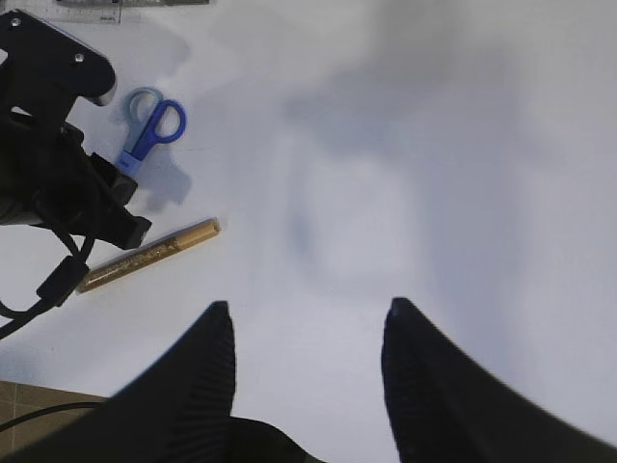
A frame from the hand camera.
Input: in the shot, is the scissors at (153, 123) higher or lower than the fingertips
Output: Higher.
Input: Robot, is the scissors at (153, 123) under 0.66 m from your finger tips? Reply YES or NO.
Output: YES.
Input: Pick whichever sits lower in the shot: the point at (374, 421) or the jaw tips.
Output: The point at (374, 421).
